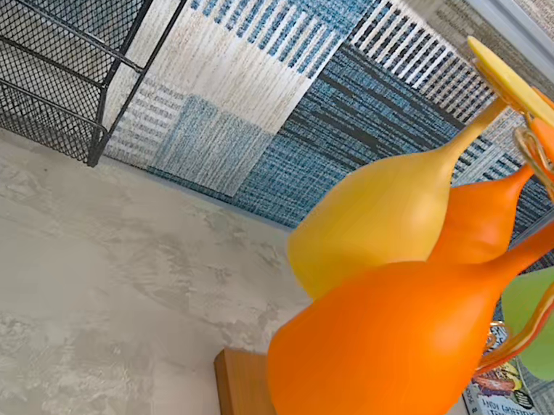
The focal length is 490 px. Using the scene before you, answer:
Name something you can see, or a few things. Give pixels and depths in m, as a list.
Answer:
- book [503,403]: 0.730 m

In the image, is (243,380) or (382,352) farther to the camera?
(243,380)

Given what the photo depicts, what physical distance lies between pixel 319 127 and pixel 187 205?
0.647 ft

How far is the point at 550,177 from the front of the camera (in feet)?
0.571

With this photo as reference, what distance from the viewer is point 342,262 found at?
302 millimetres

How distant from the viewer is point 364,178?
0.310 m

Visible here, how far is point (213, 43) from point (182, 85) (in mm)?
57

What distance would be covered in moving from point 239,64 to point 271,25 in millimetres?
54

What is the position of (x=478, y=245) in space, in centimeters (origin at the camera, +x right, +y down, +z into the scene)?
(14.4, 2.6, 34.9)

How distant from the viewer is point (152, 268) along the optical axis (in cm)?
49.6

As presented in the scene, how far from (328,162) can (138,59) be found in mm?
294

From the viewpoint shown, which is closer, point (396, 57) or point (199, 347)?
point (199, 347)

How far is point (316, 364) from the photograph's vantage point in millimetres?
232

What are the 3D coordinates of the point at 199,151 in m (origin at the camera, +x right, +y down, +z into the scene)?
(-0.098, -0.066, 0.616)

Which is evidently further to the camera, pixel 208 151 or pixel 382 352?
pixel 208 151

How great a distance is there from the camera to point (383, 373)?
0.707 feet

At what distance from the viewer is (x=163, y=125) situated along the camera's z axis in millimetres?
576

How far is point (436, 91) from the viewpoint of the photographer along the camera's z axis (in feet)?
2.163
